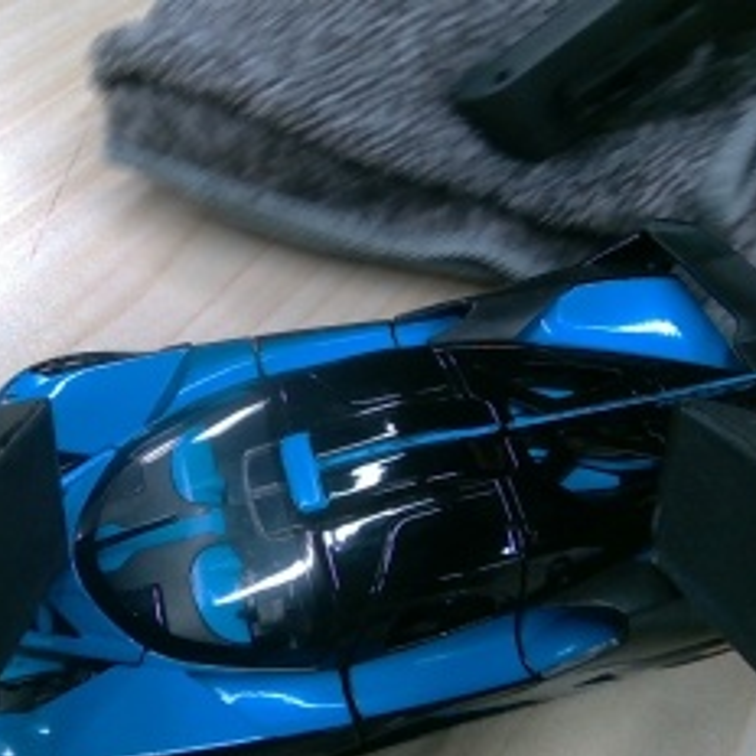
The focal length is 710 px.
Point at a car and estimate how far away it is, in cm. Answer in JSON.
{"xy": [360, 493], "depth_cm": 9.2}
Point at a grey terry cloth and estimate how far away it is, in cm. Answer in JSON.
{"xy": [278, 96], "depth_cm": 13.8}
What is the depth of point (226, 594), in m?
0.09
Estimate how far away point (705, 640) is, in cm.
9.9
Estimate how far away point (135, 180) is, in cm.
17.5
